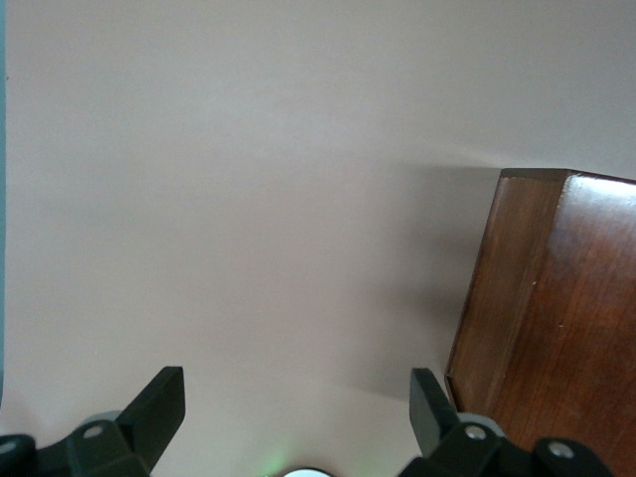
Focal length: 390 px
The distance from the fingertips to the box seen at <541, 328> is 325 millimetres.
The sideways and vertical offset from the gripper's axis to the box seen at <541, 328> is 233 millimetres to the right and 44 millimetres down.
